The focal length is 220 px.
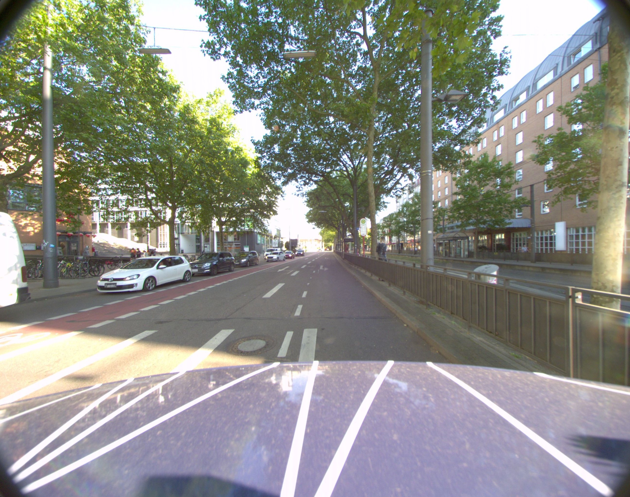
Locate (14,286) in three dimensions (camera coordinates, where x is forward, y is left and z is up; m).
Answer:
(5.14, 7.01, -0.82)

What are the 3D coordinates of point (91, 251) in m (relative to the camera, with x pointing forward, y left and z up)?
(34.62, 35.15, -0.06)

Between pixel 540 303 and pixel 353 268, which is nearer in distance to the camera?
pixel 540 303

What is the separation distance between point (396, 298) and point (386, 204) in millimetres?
41672

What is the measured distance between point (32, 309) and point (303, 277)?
10425 millimetres

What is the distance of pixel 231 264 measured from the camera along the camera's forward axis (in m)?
17.5

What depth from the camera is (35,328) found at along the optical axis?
5281 millimetres

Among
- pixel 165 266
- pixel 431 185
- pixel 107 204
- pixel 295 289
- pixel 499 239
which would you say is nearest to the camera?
pixel 431 185

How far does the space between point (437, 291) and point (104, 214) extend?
25.9m

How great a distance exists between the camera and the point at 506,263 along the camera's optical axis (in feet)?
57.5

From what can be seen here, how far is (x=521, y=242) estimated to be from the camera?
1302 inches

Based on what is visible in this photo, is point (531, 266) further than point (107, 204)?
No

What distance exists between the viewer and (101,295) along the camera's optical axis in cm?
830

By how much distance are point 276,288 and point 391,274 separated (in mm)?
4890

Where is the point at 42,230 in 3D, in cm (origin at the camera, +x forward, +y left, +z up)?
(910, 1124, 84)

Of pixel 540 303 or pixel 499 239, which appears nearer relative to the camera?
pixel 540 303

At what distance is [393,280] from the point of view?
23.5 feet

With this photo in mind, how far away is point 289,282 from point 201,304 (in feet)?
15.3

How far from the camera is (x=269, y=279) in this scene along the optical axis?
1292 centimetres

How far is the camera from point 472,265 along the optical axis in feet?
65.8

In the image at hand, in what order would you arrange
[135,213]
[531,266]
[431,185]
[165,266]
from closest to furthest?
[431,185] → [165,266] → [531,266] → [135,213]

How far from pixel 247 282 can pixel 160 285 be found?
12.5ft

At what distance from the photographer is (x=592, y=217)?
24187 mm
